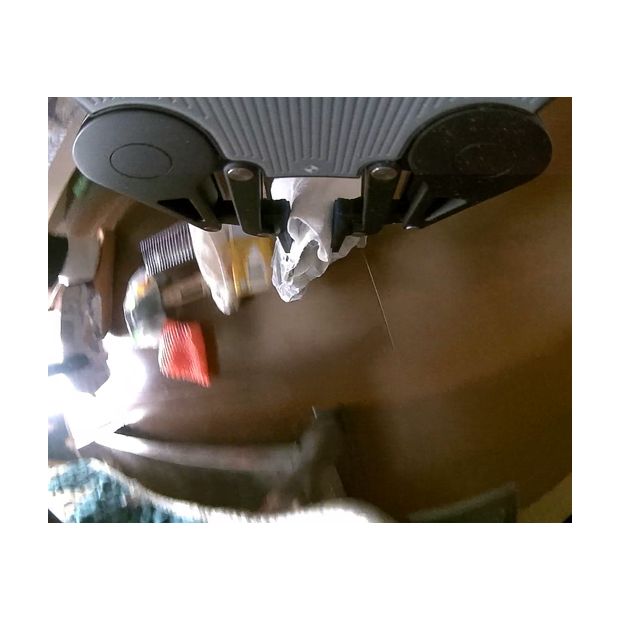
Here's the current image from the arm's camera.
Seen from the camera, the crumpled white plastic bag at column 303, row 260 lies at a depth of 13.6cm.
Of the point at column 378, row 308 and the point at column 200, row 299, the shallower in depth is the point at column 378, row 308.
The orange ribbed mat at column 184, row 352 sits 32.9cm from the camera.
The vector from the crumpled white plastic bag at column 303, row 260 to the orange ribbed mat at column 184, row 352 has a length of 28.5cm.
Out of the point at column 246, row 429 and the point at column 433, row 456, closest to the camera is the point at column 433, row 456.
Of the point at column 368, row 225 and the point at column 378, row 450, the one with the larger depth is the point at column 378, row 450.
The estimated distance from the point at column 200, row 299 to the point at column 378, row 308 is 25.3cm.
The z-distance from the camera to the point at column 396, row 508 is 27.9cm.
